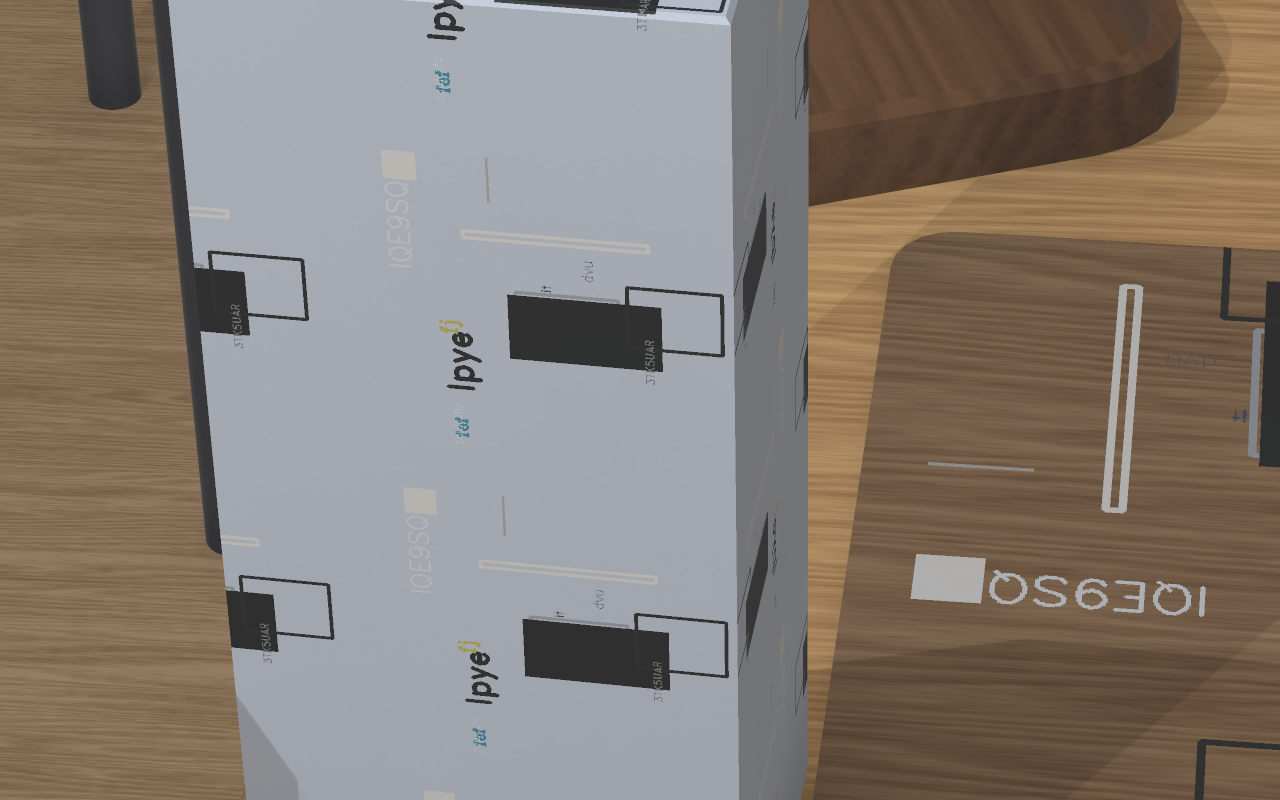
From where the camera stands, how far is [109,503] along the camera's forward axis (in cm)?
223.6

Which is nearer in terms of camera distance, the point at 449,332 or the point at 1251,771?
the point at 449,332

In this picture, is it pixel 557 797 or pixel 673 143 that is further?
pixel 557 797

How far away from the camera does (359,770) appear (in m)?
0.71

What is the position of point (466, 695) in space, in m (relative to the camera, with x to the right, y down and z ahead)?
(-0.026, 0.044, 0.697)

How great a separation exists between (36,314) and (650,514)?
1.71 metres

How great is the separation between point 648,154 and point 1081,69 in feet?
1.01

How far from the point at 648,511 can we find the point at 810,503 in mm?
181

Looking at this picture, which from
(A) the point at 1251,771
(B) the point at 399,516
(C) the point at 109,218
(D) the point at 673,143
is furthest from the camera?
(C) the point at 109,218

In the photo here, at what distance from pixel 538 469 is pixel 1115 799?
159mm

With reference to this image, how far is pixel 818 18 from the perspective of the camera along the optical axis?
967 millimetres

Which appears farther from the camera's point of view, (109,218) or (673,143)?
(109,218)

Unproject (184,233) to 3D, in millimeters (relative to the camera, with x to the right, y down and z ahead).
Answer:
(-201, -74, 2093)

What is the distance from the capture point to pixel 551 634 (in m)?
0.69

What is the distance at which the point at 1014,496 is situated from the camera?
2.781ft

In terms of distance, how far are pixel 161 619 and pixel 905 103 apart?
4.232 feet

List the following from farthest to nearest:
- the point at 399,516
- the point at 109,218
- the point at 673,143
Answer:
1. the point at 109,218
2. the point at 399,516
3. the point at 673,143

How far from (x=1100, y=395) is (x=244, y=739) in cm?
22.1

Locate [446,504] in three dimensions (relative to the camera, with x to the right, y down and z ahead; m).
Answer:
(-0.028, 0.015, 0.675)

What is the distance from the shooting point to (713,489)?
2.183 ft

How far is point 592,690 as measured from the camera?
693 millimetres

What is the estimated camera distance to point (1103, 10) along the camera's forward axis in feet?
3.17

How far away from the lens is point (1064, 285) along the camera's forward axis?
89.7 cm
